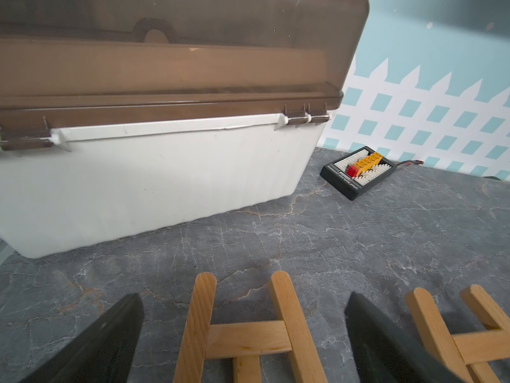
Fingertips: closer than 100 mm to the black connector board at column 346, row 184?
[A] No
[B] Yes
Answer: [A] No
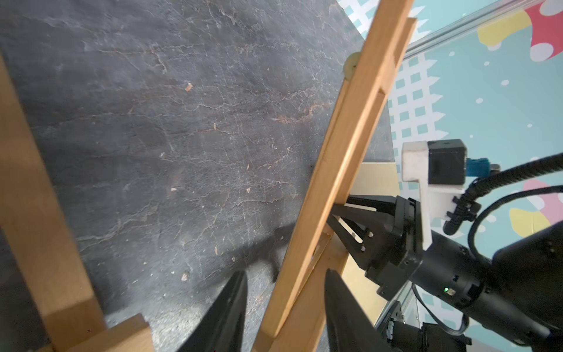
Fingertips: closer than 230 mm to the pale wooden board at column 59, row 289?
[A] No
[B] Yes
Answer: [B] Yes
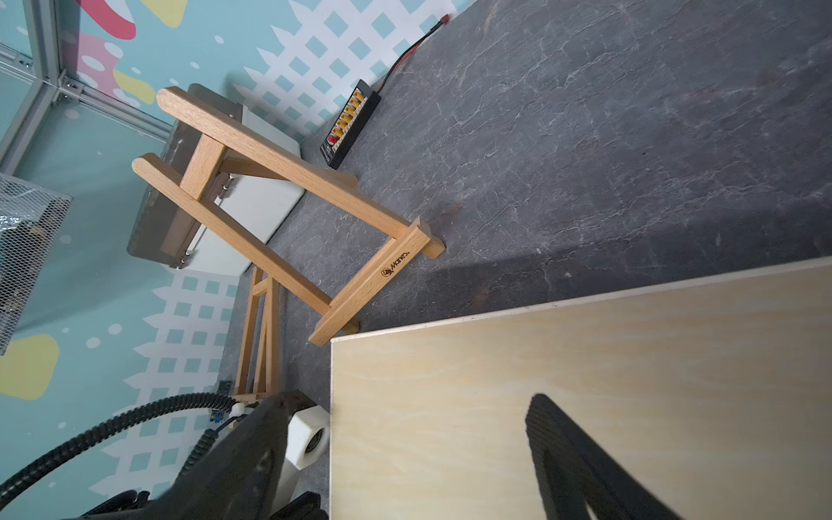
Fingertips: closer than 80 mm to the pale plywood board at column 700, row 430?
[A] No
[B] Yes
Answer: [A] No
